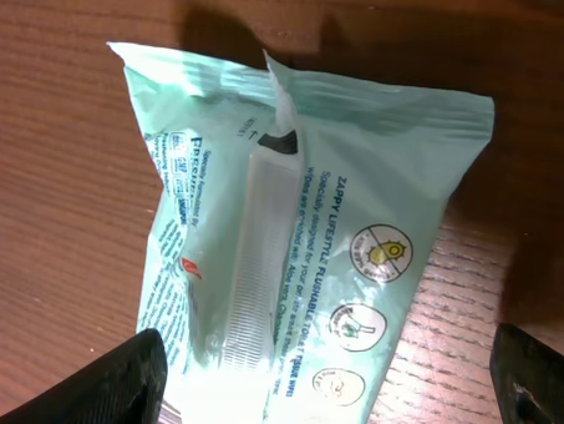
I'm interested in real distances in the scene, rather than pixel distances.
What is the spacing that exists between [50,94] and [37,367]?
0.386 ft

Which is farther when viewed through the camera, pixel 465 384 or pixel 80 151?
pixel 80 151

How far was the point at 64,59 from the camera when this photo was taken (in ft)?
0.418

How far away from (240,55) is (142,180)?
5.0cm

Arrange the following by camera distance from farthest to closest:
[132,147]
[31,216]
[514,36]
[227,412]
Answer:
1. [31,216]
2. [132,147]
3. [227,412]
4. [514,36]

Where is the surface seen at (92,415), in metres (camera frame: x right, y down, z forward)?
(-0.032, 0.035, 0.071)

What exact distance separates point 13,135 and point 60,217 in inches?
1.23

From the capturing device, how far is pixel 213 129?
0.088 metres

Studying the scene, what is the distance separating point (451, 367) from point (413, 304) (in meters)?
0.021

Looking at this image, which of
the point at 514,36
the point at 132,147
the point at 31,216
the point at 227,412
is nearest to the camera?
the point at 514,36

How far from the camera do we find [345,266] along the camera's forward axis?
83 mm

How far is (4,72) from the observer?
0.139 m

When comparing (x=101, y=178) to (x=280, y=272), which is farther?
(x=101, y=178)

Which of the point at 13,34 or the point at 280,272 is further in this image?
the point at 13,34

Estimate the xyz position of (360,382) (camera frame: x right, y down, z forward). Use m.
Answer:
(0.019, 0.041, 0.095)

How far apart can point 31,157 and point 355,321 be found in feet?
0.405

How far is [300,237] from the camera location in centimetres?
8.4

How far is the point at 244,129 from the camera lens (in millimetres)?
87

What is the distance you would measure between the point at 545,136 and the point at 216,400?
0.099 meters

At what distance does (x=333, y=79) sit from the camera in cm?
9.3

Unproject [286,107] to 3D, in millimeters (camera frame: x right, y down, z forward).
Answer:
(1, -21, 84)

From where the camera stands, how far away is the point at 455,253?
0.096 meters

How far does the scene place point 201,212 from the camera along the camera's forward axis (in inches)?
3.54
